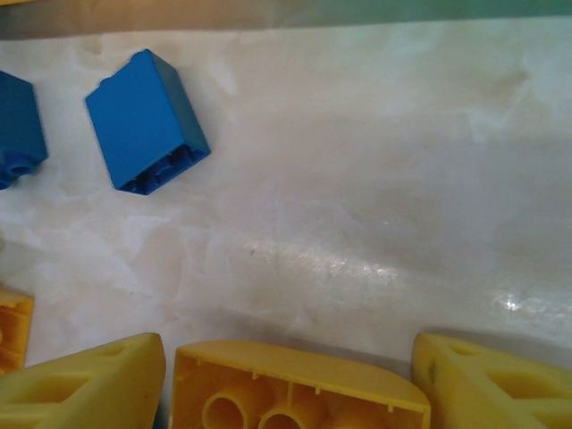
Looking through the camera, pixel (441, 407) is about 3.0 inches away.
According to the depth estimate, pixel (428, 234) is 3.8 inches from the camera.
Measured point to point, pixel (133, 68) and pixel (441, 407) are 5.2 inches apart.
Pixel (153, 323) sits 4.9 inches from the camera.
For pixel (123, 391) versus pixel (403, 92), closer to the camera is pixel (123, 391).
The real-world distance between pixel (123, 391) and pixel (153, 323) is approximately 2.2 inches.
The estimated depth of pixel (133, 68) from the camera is 4.6 inches.
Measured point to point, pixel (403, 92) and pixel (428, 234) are 1.6 inches apart.
